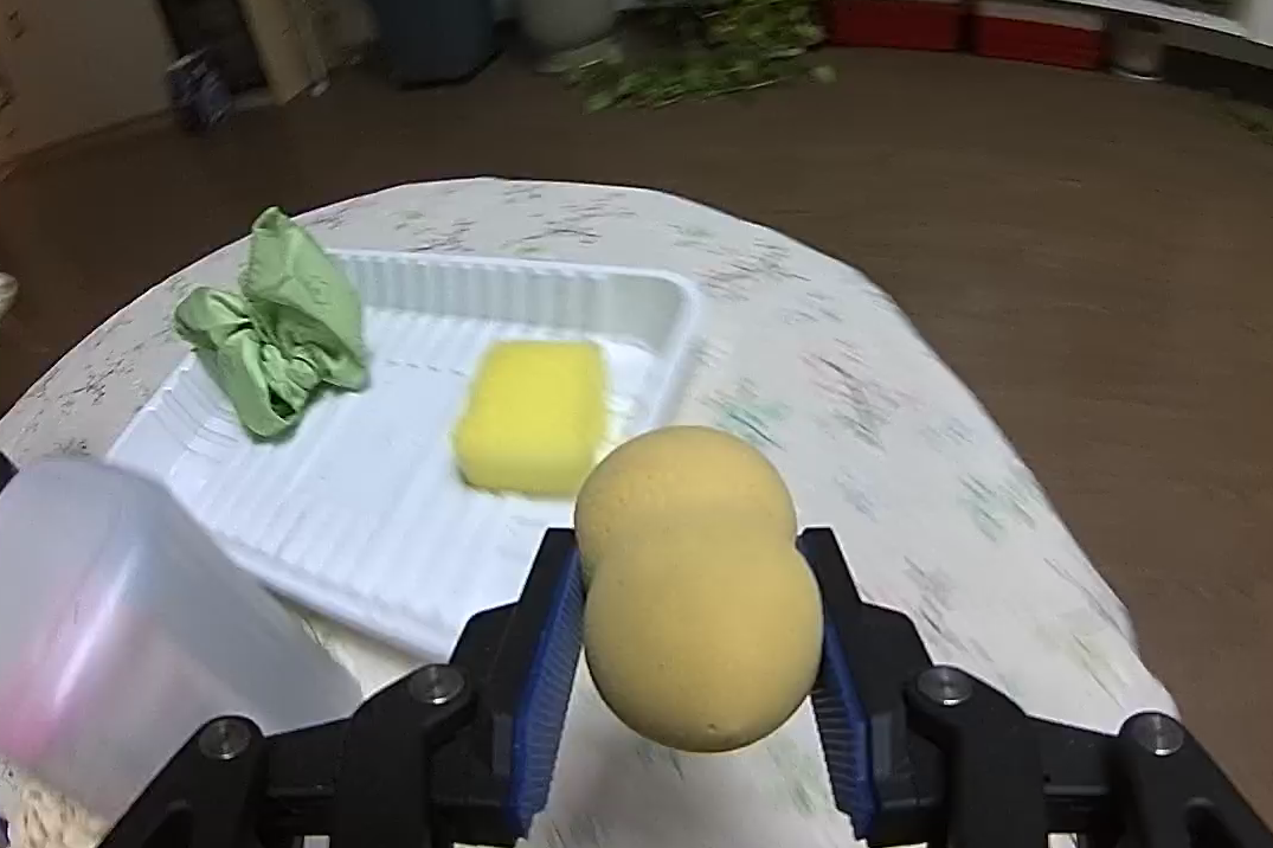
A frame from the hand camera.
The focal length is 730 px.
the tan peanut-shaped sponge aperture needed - 3 centimetres
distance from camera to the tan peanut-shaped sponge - 9 centimetres
